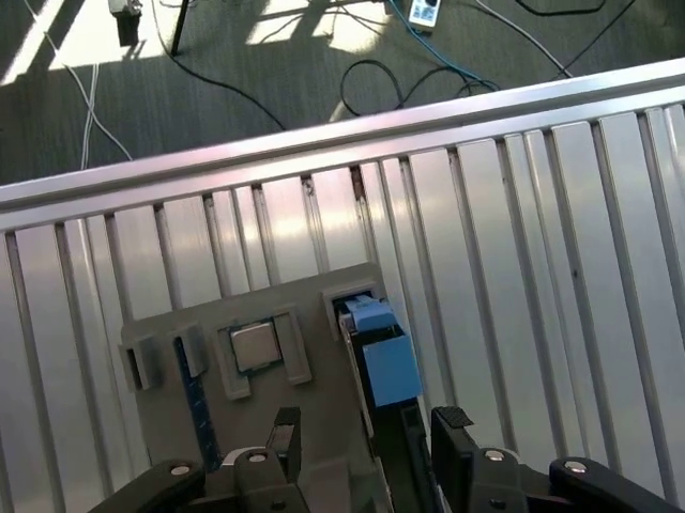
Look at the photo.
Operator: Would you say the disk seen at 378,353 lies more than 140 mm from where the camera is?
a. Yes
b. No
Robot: a.
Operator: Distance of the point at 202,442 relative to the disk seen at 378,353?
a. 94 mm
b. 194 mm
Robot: b.
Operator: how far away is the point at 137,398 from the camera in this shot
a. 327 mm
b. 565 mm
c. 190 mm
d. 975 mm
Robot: a.
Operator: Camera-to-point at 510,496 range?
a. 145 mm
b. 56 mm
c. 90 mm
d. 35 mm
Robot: c.
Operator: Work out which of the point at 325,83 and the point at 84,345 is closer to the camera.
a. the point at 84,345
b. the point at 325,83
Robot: a.
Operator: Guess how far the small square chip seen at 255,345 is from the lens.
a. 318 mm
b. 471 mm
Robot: a.
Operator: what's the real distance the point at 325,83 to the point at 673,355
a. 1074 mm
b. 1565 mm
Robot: a.
